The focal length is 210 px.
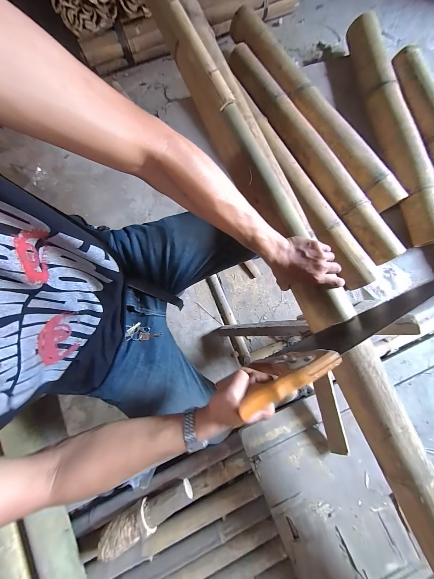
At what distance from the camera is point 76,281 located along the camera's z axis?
0.335m

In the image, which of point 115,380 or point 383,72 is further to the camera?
point 383,72

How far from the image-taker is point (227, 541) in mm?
625

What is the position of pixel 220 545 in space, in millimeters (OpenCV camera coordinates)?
(10, 764, 622)

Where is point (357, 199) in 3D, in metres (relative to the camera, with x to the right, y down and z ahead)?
(0.479, -0.305, 0.711)

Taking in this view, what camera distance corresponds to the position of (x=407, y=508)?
450 millimetres

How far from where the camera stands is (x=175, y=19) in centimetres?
43.4

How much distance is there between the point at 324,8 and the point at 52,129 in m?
1.656

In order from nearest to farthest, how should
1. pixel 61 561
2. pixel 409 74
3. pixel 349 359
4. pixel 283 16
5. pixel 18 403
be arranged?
pixel 18 403
pixel 349 359
pixel 61 561
pixel 409 74
pixel 283 16

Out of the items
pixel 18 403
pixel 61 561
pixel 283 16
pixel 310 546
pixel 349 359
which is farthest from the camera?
pixel 283 16

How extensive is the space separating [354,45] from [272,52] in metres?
0.387

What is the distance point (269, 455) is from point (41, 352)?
26.21 inches

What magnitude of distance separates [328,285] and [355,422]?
54.1cm

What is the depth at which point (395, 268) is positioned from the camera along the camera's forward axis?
77.8 cm

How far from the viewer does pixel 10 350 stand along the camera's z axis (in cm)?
25.7

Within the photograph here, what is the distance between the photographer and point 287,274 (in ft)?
1.366

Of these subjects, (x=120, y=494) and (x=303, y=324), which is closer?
(x=303, y=324)

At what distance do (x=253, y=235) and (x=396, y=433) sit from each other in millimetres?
484

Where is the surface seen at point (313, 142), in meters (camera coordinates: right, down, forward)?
(0.342, -0.520, 0.740)

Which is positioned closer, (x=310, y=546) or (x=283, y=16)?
(x=310, y=546)

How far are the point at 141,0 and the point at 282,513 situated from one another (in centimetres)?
185.8

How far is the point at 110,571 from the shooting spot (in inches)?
23.57

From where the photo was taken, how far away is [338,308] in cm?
42.1
